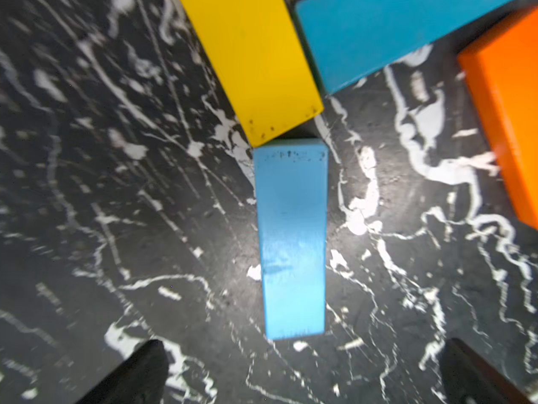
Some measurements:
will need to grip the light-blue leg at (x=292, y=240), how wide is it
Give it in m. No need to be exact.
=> It measures about 0.03 m.
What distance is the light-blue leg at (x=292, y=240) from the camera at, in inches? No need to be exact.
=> The depth is 5 in.
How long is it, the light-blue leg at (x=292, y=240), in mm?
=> 88 mm.
